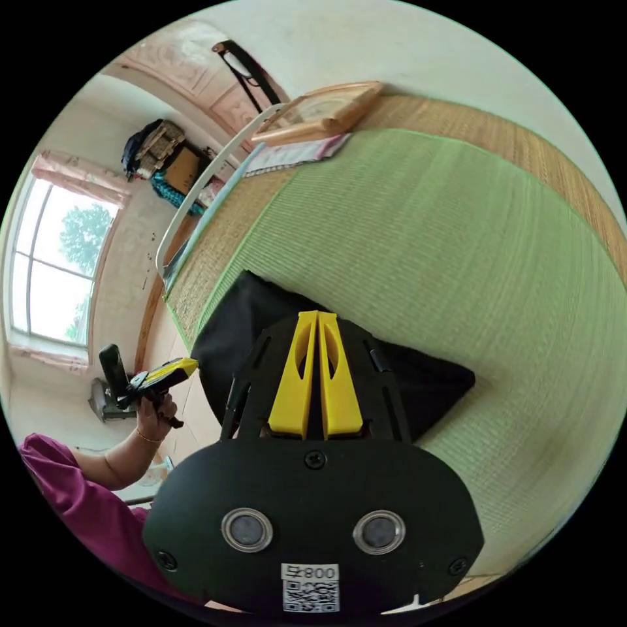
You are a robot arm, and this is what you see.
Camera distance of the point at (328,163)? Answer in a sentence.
I'd say 395 mm.
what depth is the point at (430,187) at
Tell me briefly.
Maybe 266 mm.
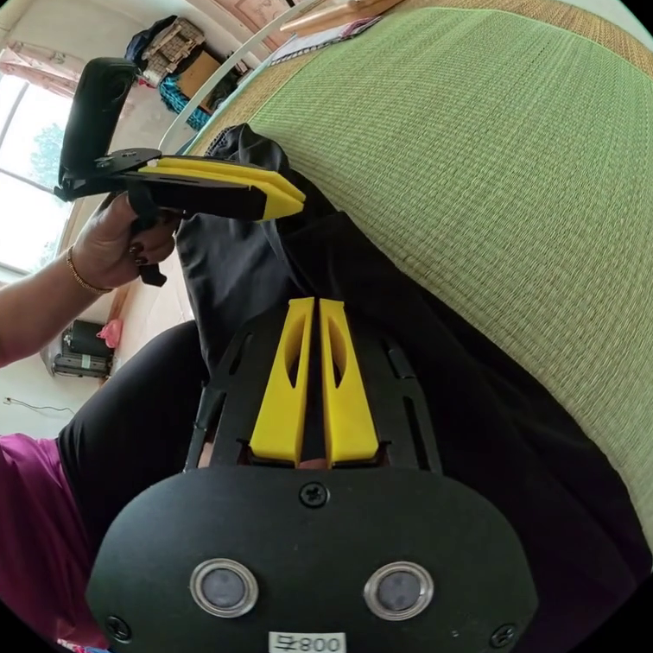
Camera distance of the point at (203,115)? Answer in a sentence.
I'd say 1683 mm.
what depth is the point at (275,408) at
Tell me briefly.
Maybe 71 mm.
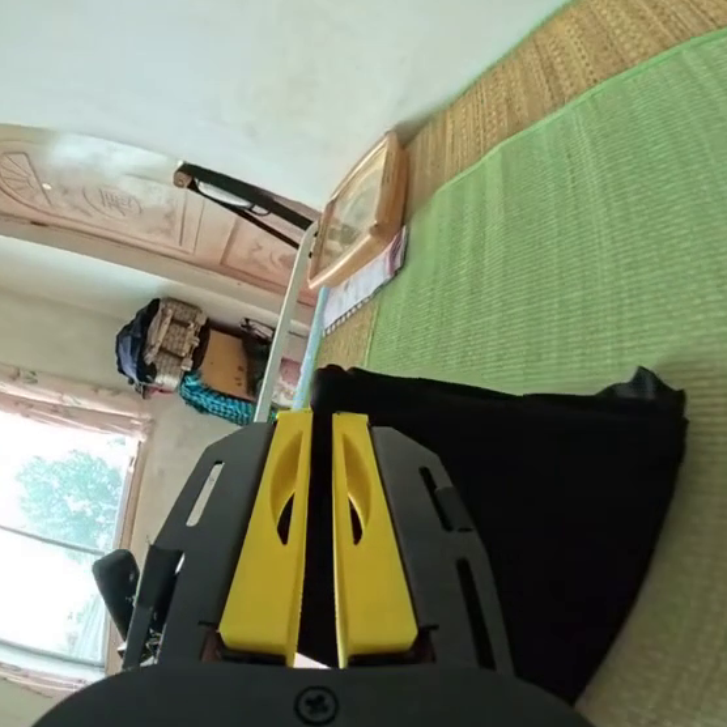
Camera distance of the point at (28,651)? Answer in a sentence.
I'd say 2116 mm.
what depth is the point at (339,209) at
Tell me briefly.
Maybe 1213 mm.
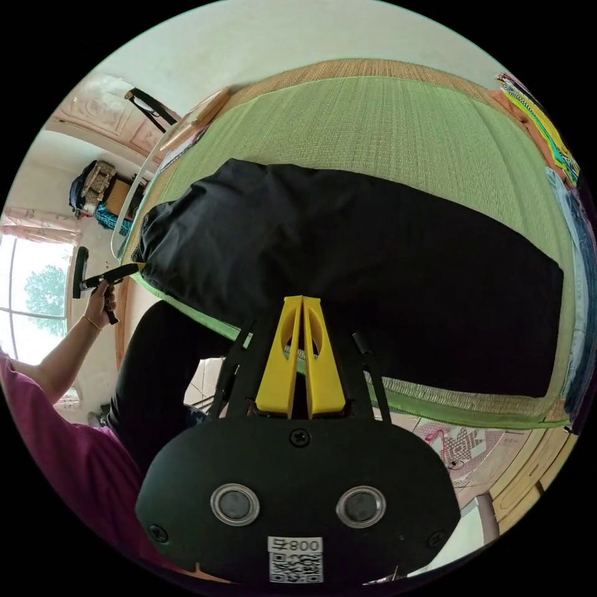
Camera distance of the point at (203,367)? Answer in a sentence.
I'd say 1252 mm.
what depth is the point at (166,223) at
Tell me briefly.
Maybe 407 mm.
